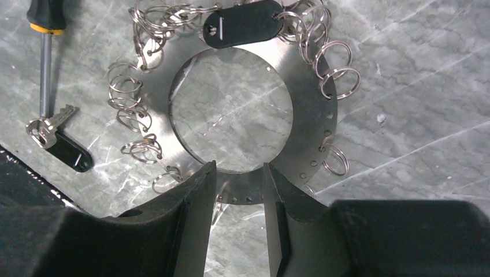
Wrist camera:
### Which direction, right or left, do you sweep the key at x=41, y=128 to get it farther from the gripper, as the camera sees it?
Left

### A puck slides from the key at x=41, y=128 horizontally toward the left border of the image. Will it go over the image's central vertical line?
No

